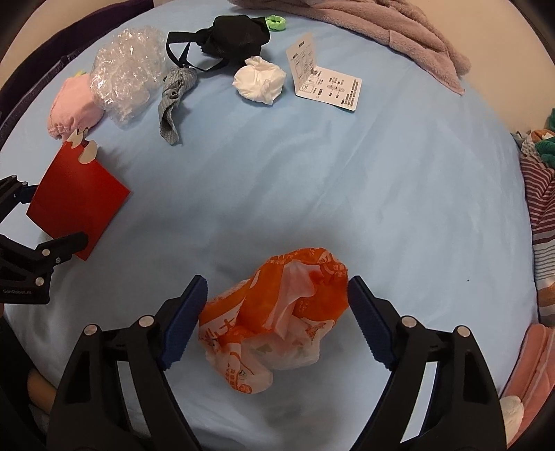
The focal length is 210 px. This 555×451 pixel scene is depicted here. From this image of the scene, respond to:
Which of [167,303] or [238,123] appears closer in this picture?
[167,303]

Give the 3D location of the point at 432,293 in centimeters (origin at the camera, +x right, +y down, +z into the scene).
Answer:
(14.8, 6.7, 15.7)

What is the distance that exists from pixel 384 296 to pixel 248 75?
9.68 inches

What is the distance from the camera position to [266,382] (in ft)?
0.30

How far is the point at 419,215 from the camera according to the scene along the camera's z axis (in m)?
0.18

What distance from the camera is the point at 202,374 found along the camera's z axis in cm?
12.5

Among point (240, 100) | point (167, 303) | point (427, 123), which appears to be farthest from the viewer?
point (427, 123)

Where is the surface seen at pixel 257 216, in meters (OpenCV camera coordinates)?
(-0.015, -0.006, 0.165)

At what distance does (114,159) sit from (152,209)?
8.8 cm

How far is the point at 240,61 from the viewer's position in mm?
195

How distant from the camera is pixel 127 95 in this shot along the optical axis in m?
0.16

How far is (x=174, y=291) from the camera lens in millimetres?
143

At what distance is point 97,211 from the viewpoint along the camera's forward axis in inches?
5.43

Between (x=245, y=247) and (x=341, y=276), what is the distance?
7.5cm

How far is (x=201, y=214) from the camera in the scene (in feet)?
0.53

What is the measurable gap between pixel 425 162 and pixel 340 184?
0.415 feet

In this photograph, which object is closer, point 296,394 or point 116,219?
point 296,394

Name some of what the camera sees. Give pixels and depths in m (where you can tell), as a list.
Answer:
- printed leaflet (326, 80): 0.224 m
- white crumpled tissue (260, 83): 0.183 m
- mauve blanket (381, 31)
